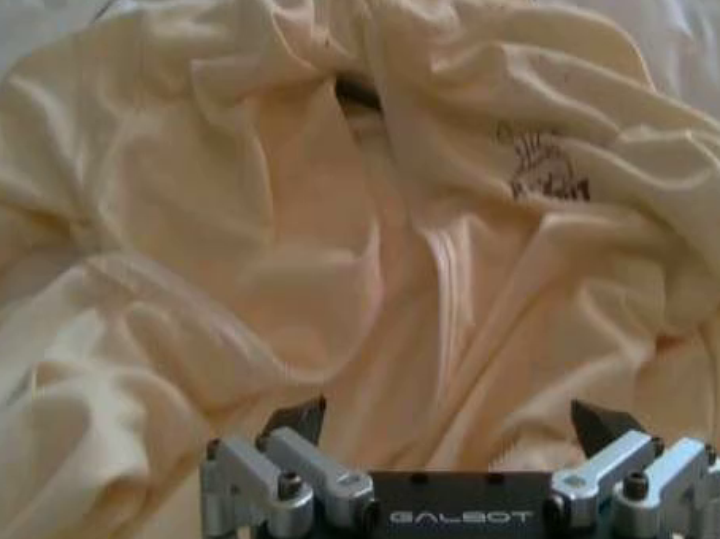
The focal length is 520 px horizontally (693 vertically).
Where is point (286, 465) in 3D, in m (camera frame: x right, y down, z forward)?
(-0.020, 0.041, 0.147)

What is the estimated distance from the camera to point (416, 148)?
0.36m

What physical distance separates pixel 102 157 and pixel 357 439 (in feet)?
0.88

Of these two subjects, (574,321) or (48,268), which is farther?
(48,268)

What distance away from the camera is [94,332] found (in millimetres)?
318

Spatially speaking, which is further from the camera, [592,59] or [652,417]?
[592,59]

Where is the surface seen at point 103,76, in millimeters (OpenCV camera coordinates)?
(-219, -125, 466)

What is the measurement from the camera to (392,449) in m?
0.27

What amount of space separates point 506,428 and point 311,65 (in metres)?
0.25

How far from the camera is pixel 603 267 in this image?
283 millimetres

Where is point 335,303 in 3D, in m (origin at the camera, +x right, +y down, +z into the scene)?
(-0.013, 0.015, 0.319)

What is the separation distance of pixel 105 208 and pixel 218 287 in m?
0.11

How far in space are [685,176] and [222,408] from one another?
282 millimetres

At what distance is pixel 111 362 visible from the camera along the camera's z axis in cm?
30.2

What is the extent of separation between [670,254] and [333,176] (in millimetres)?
229

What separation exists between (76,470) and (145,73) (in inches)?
11.08

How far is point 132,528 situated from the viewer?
10.74 inches

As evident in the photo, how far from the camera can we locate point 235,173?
1.291ft

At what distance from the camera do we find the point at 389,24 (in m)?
0.36

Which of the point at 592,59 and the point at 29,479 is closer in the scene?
the point at 29,479

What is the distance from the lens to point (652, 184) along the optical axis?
0.916 ft
